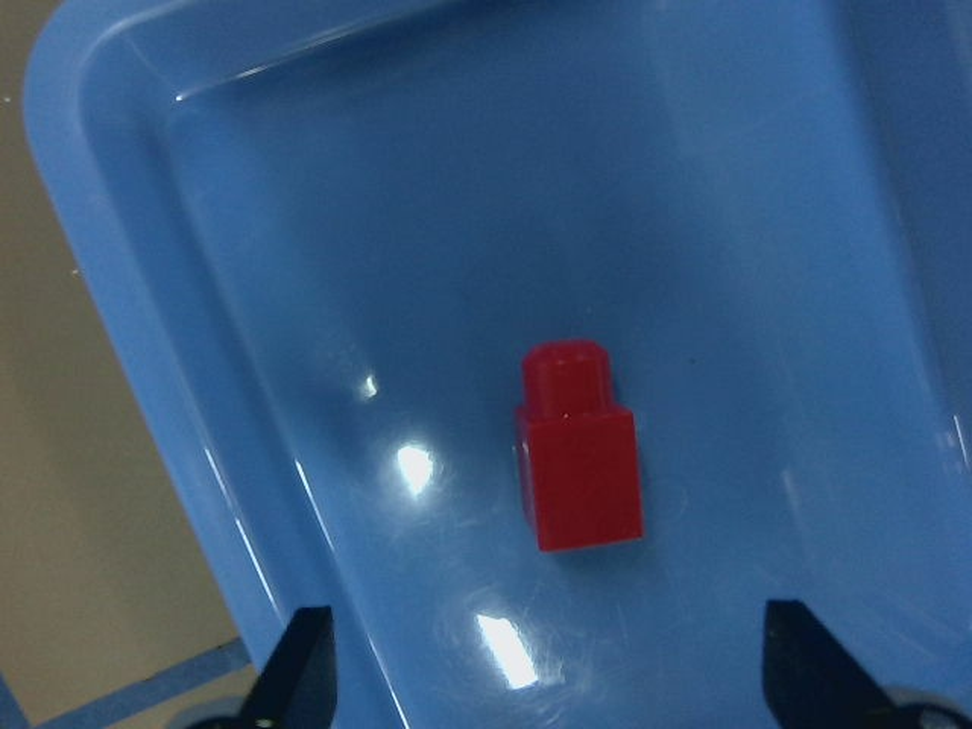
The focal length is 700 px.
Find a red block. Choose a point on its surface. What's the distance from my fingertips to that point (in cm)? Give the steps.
Where the fingertips would meet: at (544, 619), depth ≈ 16.0 cm
Red block: at (580, 457), depth ≈ 20.1 cm
Forward = object depth − fingertip depth = 20.1 − 16.0 = 4.1 cm
Right of the fingertips ≈ 1.3 cm
Down from the fingertips ≈ -3.2 cm
Distance = √(forward² + right² + down²) = √(4.1² + 1.3² + (-3.2)²) = 5.4 cm
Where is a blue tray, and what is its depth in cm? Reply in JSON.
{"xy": [230, 304], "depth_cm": 21.3}
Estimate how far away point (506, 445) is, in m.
0.229
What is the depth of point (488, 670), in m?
0.237
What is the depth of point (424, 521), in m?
0.229
